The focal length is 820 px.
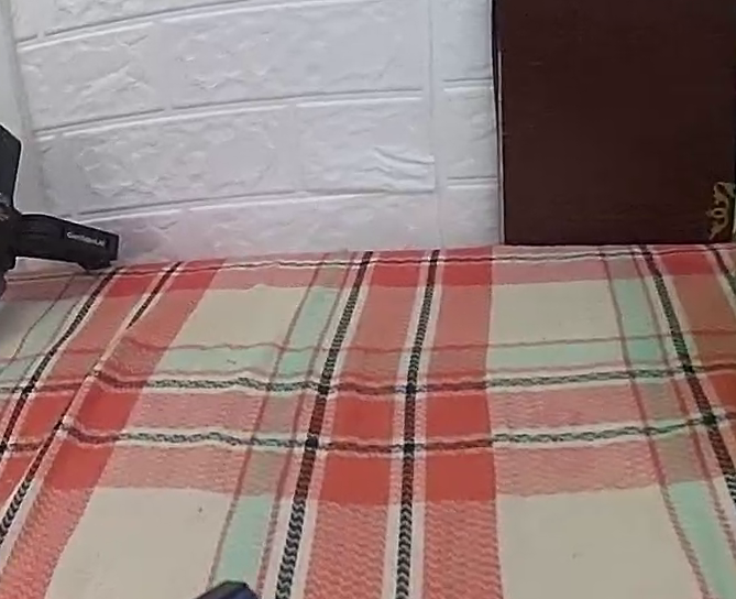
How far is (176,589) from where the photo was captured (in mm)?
328

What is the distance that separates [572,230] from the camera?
1.940ft

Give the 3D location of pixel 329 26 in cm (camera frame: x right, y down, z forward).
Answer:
(-3.2, -19.3, 56.4)

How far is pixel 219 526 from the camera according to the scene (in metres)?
0.360

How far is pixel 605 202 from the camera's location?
577mm

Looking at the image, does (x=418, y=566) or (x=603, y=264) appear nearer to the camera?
(x=418, y=566)

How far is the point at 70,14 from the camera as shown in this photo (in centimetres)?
57.4

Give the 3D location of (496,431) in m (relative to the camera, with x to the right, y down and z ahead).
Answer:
(0.063, 0.064, 0.398)

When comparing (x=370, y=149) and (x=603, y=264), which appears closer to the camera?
(x=603, y=264)

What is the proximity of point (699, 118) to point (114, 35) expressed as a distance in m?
0.430

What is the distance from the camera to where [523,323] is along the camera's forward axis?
49.0 centimetres

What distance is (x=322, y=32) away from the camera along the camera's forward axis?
1.858 feet

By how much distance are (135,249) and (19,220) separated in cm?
12.9

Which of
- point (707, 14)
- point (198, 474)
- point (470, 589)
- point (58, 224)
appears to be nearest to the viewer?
point (470, 589)

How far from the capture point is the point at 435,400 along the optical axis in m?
0.429

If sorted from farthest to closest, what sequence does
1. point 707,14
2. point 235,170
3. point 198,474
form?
1. point 235,170
2. point 707,14
3. point 198,474

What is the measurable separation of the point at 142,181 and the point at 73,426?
0.828ft

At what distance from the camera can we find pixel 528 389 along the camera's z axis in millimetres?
426

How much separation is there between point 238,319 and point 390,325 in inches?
3.96

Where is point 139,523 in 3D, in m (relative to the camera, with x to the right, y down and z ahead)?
(-0.110, 0.101, 0.367)

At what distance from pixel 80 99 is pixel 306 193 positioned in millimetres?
196

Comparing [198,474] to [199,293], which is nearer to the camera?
[198,474]

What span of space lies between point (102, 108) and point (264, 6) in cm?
14.9
